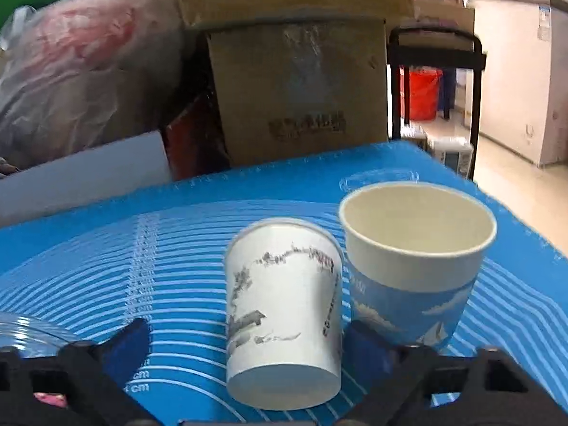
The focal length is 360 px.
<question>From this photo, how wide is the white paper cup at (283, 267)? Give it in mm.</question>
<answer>About 52mm.</answer>
